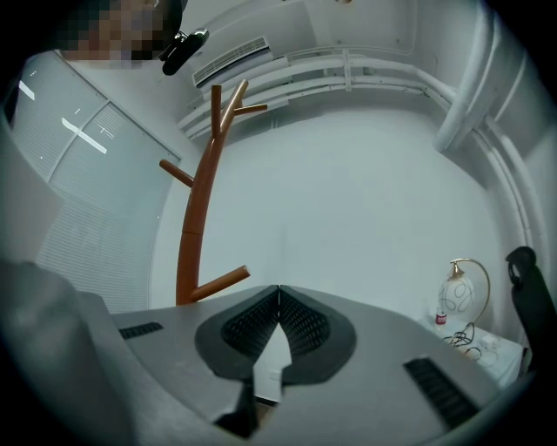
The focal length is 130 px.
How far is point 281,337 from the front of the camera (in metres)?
0.63

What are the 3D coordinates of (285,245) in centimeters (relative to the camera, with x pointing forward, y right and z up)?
(79.7, 3.8, -15.4)

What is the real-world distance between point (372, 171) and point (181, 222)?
171.3cm

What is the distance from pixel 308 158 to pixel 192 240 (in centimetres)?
99.7

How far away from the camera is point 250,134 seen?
129.0 centimetres

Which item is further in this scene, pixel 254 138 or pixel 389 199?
pixel 254 138

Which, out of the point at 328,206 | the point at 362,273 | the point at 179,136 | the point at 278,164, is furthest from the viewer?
the point at 179,136

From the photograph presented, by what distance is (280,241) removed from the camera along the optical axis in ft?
2.67

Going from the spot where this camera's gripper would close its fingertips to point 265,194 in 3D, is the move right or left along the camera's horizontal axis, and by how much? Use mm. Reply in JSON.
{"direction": "left", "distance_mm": 102}

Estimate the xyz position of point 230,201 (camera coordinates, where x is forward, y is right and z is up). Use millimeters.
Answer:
(1052, -414, 154)

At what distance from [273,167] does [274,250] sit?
650 millimetres

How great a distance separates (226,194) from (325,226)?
2.781 feet

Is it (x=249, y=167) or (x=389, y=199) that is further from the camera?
(x=249, y=167)

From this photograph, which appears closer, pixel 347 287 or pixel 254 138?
pixel 347 287

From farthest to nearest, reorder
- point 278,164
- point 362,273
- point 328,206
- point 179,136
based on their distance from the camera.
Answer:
point 179,136
point 278,164
point 328,206
point 362,273

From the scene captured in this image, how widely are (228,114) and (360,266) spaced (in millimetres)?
831

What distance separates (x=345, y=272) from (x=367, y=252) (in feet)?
0.56

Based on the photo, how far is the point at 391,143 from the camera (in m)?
0.76

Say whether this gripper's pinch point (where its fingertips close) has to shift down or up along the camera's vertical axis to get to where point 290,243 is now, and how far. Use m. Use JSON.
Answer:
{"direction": "down", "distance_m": 0.090}

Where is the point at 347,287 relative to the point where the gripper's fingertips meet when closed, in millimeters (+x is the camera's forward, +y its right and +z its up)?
(512, 374, -309)

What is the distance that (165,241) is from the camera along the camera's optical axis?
3.176 ft

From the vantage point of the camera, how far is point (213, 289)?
0.15 metres

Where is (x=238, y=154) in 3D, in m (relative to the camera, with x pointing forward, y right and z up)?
(1.225, -0.416, 0.667)

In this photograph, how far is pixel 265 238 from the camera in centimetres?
85.4

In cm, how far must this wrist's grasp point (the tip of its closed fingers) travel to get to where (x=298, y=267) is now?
67.6

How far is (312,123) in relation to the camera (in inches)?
41.81

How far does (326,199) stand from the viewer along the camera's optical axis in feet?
2.63
